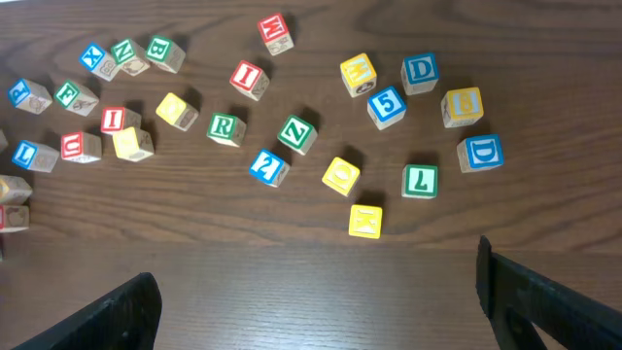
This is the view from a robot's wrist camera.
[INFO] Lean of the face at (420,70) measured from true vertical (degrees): 89 deg
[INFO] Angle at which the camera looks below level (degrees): 78 deg
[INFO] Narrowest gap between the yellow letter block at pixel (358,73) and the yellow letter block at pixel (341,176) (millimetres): 75 mm
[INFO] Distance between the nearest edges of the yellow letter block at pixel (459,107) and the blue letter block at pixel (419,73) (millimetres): 16 mm
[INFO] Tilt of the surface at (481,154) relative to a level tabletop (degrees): 1 deg
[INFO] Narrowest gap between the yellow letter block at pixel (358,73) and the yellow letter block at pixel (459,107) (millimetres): 71 mm
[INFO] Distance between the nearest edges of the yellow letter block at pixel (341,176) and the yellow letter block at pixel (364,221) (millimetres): 12 mm
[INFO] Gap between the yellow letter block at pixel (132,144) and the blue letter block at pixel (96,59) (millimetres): 92 mm
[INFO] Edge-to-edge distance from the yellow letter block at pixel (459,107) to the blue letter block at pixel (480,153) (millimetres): 16 mm
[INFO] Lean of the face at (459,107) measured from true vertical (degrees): 86 deg
